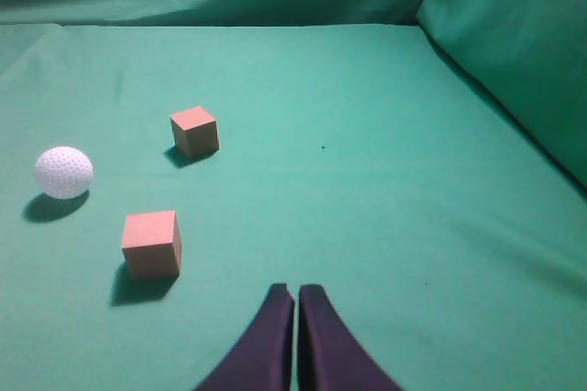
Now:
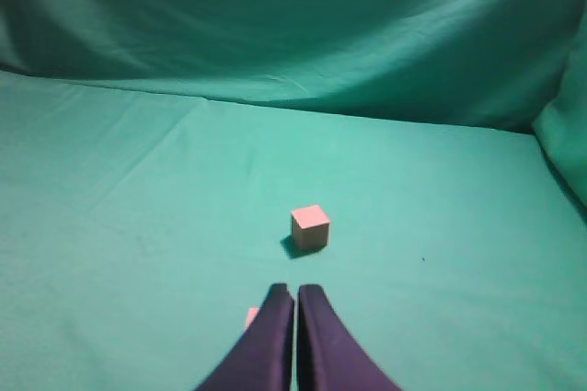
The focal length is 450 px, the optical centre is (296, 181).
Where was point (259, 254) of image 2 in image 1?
[139, 169]
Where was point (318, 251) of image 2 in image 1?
[209, 156]
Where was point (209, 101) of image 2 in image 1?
[63, 27]
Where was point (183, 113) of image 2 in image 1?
[31, 42]
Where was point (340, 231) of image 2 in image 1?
[230, 133]
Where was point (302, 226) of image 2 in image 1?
[184, 128]
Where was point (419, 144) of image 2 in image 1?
[307, 45]
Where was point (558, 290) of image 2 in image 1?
[457, 153]
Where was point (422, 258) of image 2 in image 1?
[322, 147]
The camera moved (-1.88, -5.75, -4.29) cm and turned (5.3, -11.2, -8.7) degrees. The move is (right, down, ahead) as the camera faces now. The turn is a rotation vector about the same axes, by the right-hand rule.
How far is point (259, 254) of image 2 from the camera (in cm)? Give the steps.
Match in image 1: (139, 169)
Lens distortion: small
Without the rotation = (139, 169) rotated by (-5.3, 11.2, 8.7) degrees = (233, 194)
Shift in y = 194 − 254 = -60 px
Pixels from centre = 194 − 181 = 13 px
Depth = (focal length × move down − pixels from centre × move ahead) / shift = (450 × (-5.75) − 13 × (-4.29)) / (-60) = (-2587.5 − (-55.77)) / (-60) = -2531.73 / (-60) = 42.2 cm
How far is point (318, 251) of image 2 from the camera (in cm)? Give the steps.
Match in image 1: (209, 156)
Lens distortion: small
Without the rotation = (209, 156) rotated by (-5.3, 11.2, 8.7) degrees = (299, 192)
Shift in y = 192 − 251 = -59 px
Pixels from centre = 192 − 181 = 11 px
Depth = (focal length × move down − pixels from centre × move ahead) / shift = (450 × (-5.75) − 11 × (-4.29)) / (-59) = (-2587.5 − (-47.19)) / (-59) = -2540.31 / (-59) = 43.1 cm
